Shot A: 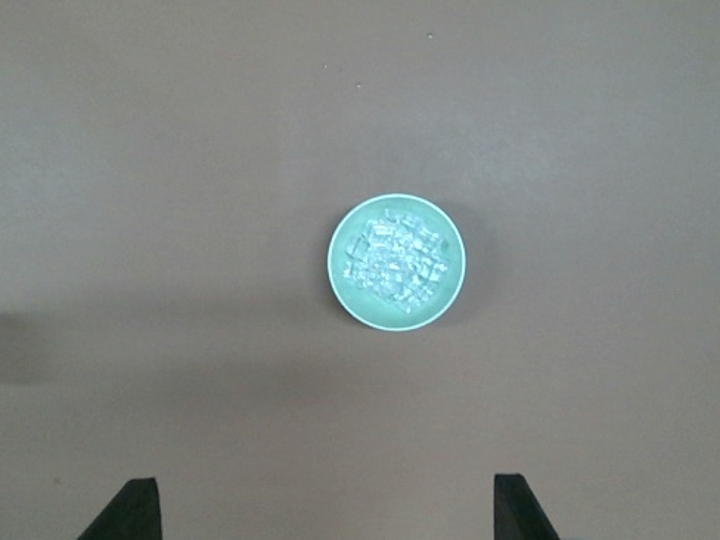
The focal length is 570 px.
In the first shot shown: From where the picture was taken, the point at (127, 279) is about 62.8 cm away.
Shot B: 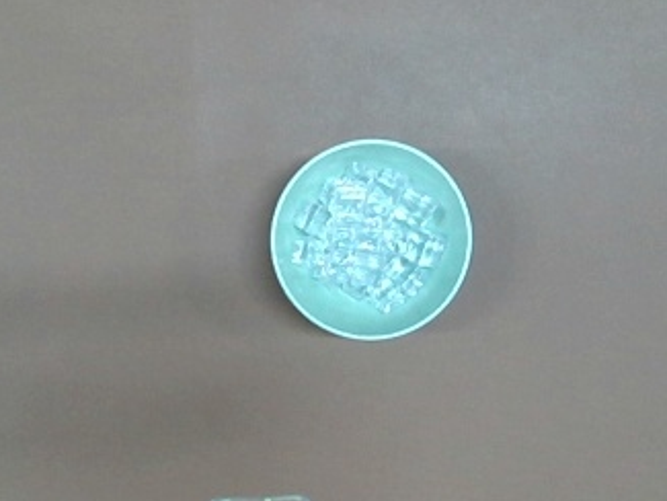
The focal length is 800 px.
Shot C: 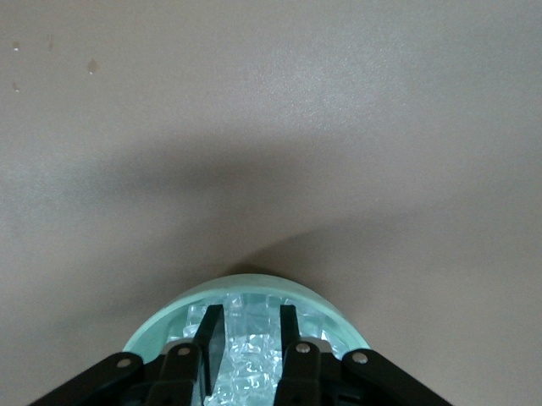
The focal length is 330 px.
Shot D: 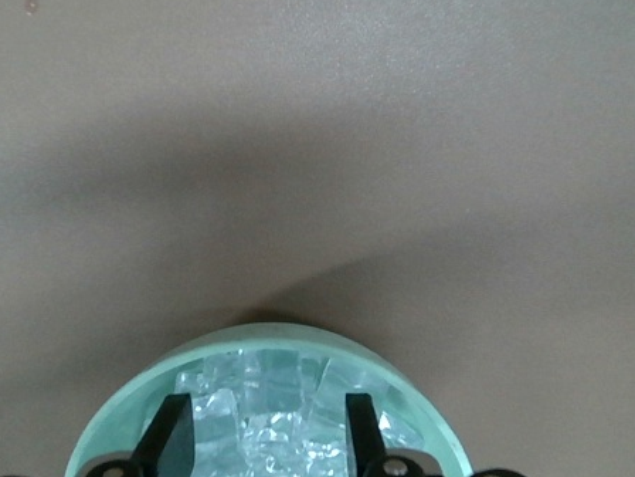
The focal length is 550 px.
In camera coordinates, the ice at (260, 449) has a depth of 20.1 cm.
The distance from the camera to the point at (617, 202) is 21.0 cm.
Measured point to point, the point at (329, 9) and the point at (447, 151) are 6.7 cm apart.
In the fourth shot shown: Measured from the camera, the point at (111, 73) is 19.6 cm away.
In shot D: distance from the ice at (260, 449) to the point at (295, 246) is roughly 7.6 cm
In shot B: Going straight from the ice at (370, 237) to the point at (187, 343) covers 16.0 cm.
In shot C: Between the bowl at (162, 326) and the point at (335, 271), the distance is 10.4 cm.
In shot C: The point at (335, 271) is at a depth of 20.1 cm.
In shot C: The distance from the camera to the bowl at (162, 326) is 17.2 cm.
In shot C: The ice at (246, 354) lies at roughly 18.7 cm from the camera.
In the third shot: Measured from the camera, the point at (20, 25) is 17.3 cm away.
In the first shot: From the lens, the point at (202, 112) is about 60.6 cm away.
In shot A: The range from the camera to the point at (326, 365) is 62.9 cm.
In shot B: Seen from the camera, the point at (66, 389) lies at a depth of 59.5 cm.
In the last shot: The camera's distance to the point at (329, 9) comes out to 19.1 cm.
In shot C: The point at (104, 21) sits 17.2 cm from the camera.
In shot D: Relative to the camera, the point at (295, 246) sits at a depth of 21.2 cm.
